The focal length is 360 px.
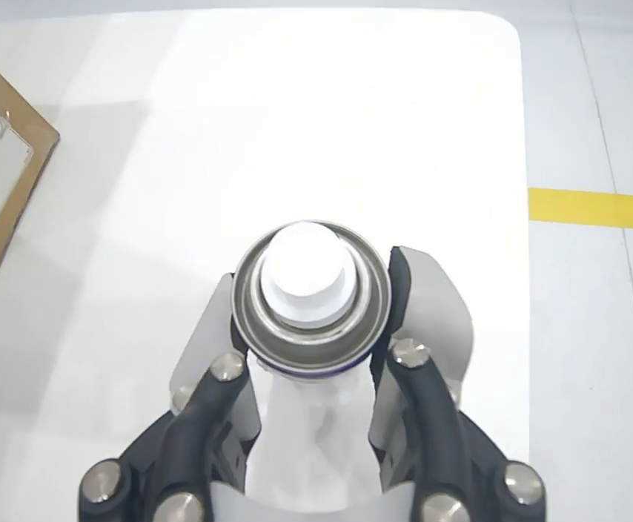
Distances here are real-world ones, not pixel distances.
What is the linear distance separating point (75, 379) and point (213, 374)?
0.17 meters

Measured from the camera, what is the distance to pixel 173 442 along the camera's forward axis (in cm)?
6.9

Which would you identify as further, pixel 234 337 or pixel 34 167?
pixel 34 167

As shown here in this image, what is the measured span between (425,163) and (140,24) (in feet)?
0.93

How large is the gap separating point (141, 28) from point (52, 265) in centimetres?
21.9

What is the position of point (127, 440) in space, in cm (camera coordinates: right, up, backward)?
(-10.0, -9.5, -18.5)

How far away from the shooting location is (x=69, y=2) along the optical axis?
1.50 metres

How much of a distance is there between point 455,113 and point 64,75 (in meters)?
0.32

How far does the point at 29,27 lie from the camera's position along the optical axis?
0.33m

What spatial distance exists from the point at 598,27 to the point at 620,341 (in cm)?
104.9

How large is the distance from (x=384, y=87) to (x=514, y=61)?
97 millimetres

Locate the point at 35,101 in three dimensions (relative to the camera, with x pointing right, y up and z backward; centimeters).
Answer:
(-23.4, 13.0, -28.9)

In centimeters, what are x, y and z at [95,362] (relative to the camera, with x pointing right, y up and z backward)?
(-12.7, -6.0, -20.3)

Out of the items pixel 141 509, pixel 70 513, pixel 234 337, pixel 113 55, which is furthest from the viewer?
pixel 113 55

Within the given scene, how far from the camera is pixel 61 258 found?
0.23m

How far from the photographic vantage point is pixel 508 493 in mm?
64

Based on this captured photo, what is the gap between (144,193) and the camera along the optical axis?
24.1 cm

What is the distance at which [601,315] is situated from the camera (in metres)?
0.75

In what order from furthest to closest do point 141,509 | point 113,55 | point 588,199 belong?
point 588,199, point 113,55, point 141,509

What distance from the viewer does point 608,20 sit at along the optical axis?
1092 millimetres

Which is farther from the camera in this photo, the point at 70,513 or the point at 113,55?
the point at 113,55

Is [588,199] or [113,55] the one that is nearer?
[113,55]

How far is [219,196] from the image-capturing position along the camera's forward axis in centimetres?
23.2
